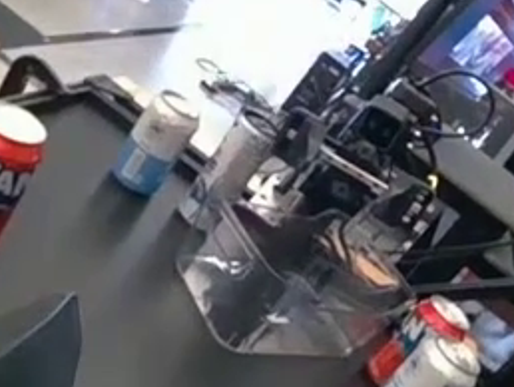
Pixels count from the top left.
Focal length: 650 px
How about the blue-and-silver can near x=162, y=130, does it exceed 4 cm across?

yes

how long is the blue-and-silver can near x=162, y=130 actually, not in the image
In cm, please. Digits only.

13

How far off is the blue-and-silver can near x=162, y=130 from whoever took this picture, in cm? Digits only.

77

